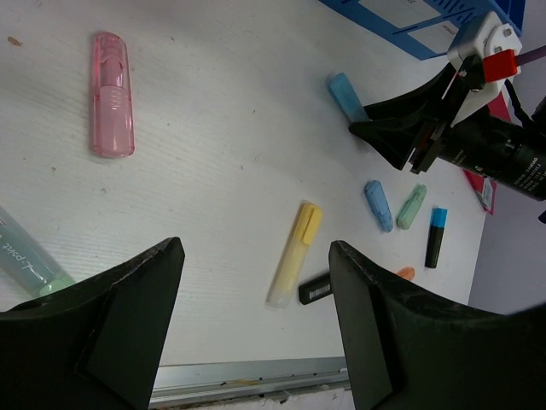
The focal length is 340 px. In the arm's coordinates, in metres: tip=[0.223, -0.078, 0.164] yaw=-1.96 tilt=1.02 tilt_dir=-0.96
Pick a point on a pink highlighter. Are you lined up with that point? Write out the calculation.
Pink highlighter: at (113, 121)
Going straight down, the gripper lands at: (135, 217)
Error right in the picture ≈ -0.019 m
Error up in the picture ≈ 0.069 m
Picture right, in the arm's axes = (cos(yaw), sin(yaw)) = (cos(-1.96), sin(-1.96)) = (-0.379, -0.925)
Picture up, in the arm's axes = (-sin(yaw), cos(yaw)) = (0.925, -0.379)
Move = error right × picture right + error up × picture up = -0.019 × (-0.379, -0.925) + 0.069 × (0.925, -0.379) = (0.071, -0.009) m
Goal = tip + move = (0.223, -0.078) + (0.071, -0.009) = (0.294, -0.087) m
Length of the move = √(0.071² + (-0.009)²) = 0.072 m
Lined up (within 0.02 m)? 0.072 ≥ 0.02, so no
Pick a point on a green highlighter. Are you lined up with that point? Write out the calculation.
Green highlighter: at (406, 215)
Going straight down, the gripper lands at: (135, 217)
Error right in the picture ≈ 0.394 m
Error up in the picture ≈ -0.024 m
Picture right, in the arm's axes = (cos(yaw), sin(yaw)) = (cos(-1.96), sin(-1.96)) = (-0.379, -0.925)
Picture up, in the arm's axes = (-sin(yaw), cos(yaw)) = (0.925, -0.379)
Move = error right × picture right + error up × picture up = 0.394 × (-0.379, -0.925) + (-0.024) × (0.925, -0.379) = (-0.172, -0.355) m
Goal = tip + move = (0.223, -0.078) + (-0.172, -0.355) = (0.051, -0.433) m
Length of the move = √((-0.172)² + (-0.355)²) = 0.394 m
Lined up (within 0.02 m)? 0.394 ≥ 0.02, so no
